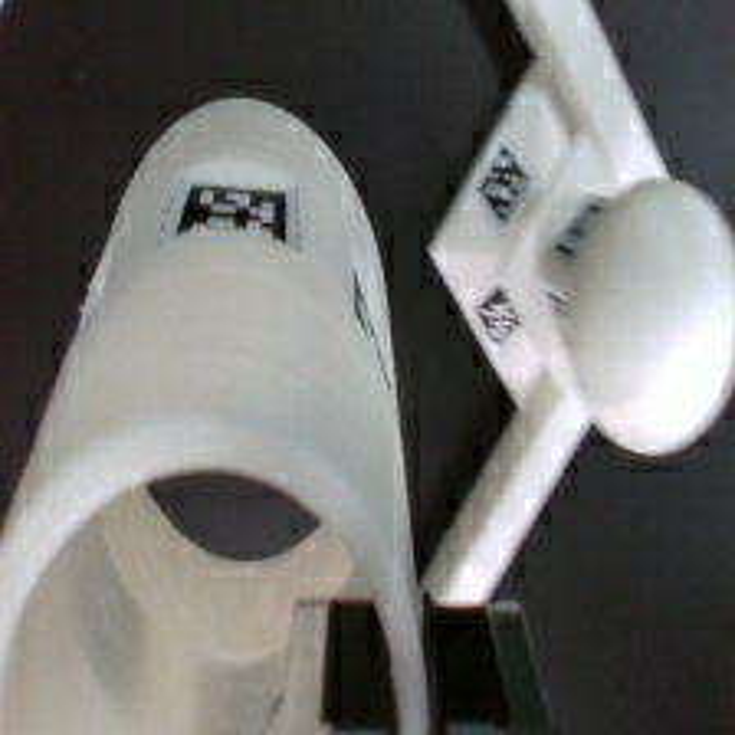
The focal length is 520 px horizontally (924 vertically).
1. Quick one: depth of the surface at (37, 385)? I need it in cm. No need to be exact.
30
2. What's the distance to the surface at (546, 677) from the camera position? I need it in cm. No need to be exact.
37
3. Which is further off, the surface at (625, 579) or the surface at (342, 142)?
surface at (625, 579)
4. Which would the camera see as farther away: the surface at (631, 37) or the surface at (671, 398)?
surface at (631, 37)
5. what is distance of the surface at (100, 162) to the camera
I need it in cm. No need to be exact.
28
